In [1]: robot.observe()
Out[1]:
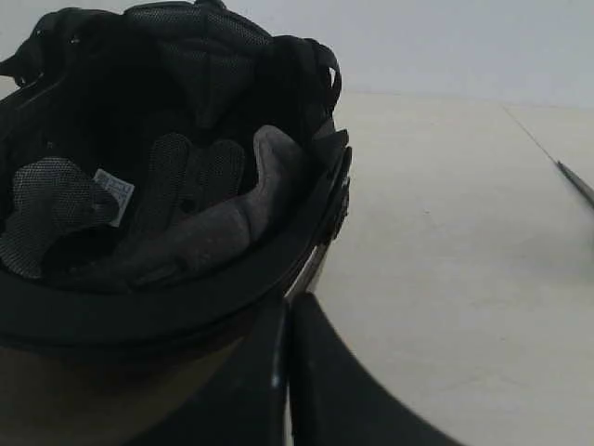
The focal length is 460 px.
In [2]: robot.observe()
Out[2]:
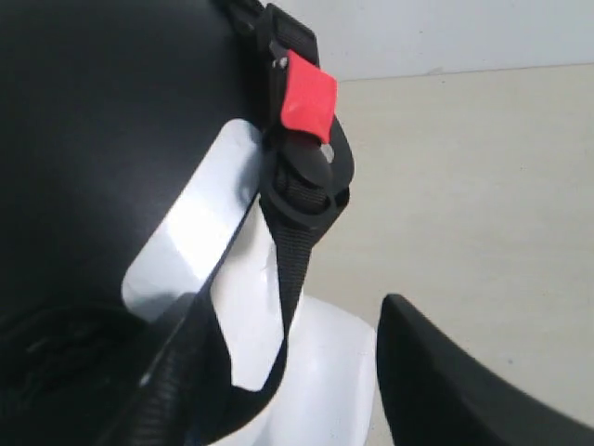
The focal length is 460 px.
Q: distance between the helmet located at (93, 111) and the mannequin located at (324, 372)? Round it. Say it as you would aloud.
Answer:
thirty-one centimetres
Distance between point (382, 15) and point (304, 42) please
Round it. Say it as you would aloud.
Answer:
forty-five centimetres
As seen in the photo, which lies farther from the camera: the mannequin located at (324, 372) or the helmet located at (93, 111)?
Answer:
the mannequin
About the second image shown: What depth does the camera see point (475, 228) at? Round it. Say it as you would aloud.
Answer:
forty-eight centimetres
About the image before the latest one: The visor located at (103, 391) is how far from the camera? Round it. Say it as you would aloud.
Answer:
twenty-seven centimetres
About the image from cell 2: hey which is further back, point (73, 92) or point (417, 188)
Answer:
point (417, 188)
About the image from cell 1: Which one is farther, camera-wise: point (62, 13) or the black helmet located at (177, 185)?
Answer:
the black helmet located at (177, 185)
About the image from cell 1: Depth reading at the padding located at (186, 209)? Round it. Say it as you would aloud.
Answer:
thirty-six centimetres
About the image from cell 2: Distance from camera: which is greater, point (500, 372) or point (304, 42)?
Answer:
point (500, 372)
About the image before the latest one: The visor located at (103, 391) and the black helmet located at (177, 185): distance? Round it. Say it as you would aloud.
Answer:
sixteen centimetres
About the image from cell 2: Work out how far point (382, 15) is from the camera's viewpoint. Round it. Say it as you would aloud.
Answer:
fifty-seven centimetres
